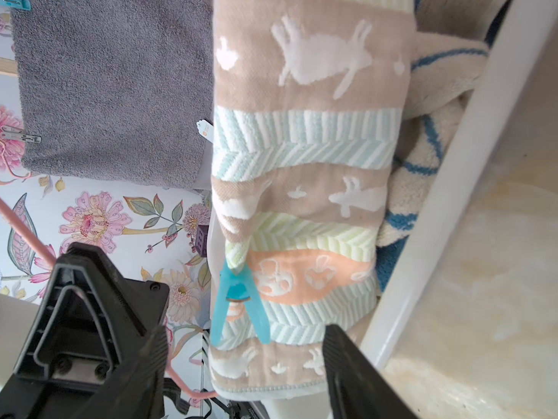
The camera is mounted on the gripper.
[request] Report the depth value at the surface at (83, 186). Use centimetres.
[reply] 55.3 cm
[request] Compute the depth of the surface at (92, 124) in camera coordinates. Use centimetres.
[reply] 43.9 cm
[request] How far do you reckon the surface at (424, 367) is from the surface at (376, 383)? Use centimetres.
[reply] 19.2 cm
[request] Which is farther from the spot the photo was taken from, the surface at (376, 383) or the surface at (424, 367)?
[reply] the surface at (424, 367)
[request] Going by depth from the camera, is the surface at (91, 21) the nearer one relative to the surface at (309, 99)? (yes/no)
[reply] no
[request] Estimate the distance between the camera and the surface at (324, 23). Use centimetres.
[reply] 9.4 cm
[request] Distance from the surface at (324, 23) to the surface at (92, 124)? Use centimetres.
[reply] 51.6 cm
